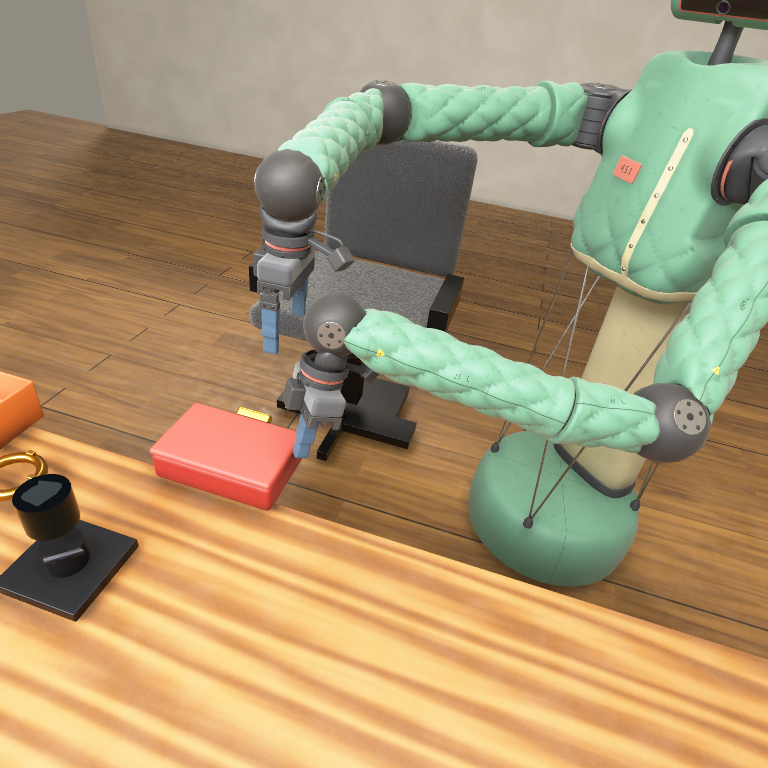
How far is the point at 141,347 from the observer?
8.039 feet

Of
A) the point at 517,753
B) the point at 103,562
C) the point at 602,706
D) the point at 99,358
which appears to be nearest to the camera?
the point at 517,753

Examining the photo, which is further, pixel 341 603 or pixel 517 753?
pixel 341 603

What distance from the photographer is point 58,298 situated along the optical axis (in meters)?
2.71

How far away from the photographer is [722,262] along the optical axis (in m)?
0.89

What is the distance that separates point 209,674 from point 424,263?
5.555ft

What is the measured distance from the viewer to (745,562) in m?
1.83

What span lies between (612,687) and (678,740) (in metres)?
0.08

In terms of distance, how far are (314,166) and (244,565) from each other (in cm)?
53.7

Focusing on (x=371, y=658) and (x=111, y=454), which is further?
(x=111, y=454)

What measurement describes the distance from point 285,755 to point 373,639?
0.524 feet

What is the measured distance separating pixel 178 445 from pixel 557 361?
226.2cm

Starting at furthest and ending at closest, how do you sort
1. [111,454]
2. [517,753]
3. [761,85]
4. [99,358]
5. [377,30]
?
[377,30] → [99,358] → [761,85] → [111,454] → [517,753]

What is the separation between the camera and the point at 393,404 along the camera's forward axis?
221.9cm

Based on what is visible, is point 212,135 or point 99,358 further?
point 212,135

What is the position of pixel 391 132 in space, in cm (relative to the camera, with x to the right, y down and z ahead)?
(1.5, -49.5, 107.1)

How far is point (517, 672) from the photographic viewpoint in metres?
0.67

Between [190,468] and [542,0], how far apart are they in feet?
14.48

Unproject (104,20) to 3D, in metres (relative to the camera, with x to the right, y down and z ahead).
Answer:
(-2.481, -3.226, 4.827)

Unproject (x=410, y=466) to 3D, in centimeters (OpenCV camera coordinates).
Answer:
(9.9, 30.7, 202.7)

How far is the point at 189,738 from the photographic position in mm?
576

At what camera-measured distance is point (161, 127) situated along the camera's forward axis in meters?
5.22

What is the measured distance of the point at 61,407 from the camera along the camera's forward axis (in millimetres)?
2077
